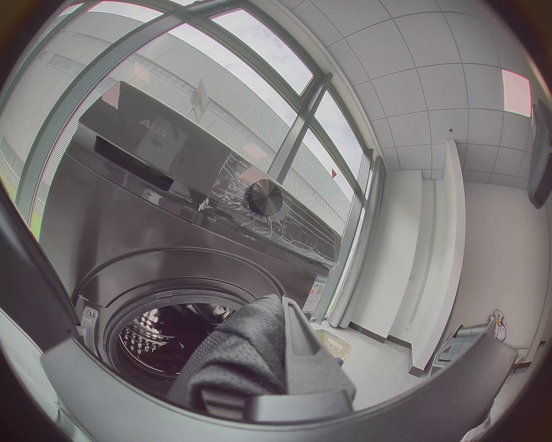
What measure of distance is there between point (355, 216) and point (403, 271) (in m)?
1.12

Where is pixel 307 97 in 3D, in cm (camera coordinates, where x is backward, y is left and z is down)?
(-126.7, -33.2, -127.4)

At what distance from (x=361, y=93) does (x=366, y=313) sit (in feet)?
10.20

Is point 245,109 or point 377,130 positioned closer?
point 245,109

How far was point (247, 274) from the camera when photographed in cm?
24.4

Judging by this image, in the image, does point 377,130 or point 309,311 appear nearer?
point 309,311

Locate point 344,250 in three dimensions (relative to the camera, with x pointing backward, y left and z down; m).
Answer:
(-1.938, -0.956, 0.416)

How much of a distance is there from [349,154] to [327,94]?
2.884ft

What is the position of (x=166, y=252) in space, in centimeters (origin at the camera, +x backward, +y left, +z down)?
(-16.7, 14.3, 4.2)

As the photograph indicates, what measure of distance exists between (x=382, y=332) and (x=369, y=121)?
3087 millimetres

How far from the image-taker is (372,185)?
2199mm

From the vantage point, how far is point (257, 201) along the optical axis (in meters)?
0.22

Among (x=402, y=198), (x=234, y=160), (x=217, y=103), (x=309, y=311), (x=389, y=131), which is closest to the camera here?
(x=234, y=160)

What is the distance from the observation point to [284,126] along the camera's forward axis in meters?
1.23

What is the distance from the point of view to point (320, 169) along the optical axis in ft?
5.07

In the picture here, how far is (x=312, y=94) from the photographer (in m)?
1.29

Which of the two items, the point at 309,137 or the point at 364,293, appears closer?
the point at 309,137

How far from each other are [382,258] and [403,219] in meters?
0.74

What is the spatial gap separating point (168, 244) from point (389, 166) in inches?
132.67

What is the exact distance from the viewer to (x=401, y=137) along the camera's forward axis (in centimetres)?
168.7

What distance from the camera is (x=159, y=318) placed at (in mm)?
383

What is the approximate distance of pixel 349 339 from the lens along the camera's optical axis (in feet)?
4.82

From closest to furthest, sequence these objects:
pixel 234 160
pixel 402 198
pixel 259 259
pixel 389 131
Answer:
pixel 234 160
pixel 259 259
pixel 389 131
pixel 402 198
